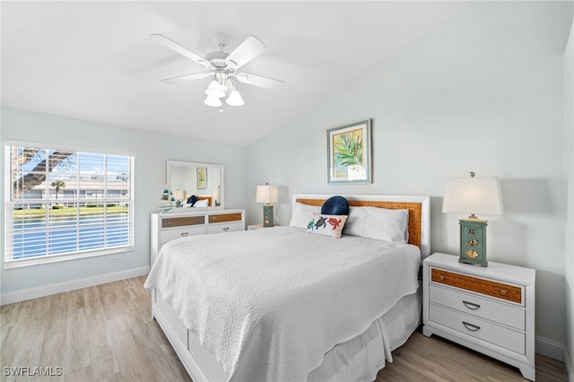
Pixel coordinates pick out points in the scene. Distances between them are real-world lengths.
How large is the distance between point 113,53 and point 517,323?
3.93m

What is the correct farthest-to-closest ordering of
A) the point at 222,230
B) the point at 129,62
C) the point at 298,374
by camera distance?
the point at 222,230, the point at 129,62, the point at 298,374

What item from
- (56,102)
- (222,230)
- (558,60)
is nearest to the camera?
(558,60)

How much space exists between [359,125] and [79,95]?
3.31 metres

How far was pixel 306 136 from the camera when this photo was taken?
12.8 ft

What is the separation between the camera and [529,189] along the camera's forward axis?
199 centimetres

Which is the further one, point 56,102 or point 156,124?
point 156,124

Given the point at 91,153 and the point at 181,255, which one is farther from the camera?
the point at 91,153

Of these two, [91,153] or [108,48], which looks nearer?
[108,48]

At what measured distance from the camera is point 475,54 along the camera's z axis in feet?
7.44

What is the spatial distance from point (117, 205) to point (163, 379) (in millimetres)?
2700

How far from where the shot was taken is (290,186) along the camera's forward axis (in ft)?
13.8

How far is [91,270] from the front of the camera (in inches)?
130

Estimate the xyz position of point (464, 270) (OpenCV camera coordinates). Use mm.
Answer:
(1409, 631, 1934)

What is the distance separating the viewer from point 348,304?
4.84 feet

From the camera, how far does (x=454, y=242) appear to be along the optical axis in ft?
7.85

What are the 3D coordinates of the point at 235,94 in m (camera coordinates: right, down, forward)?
(-0.47, -0.87, 2.19)

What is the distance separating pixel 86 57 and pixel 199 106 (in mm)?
1280

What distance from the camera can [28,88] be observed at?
2523mm

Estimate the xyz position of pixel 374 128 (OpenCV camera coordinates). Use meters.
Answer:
(1.09, -0.78, 3.03)

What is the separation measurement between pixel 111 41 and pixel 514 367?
161 inches

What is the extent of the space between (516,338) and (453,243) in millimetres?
860

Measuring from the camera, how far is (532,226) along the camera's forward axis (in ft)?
6.49
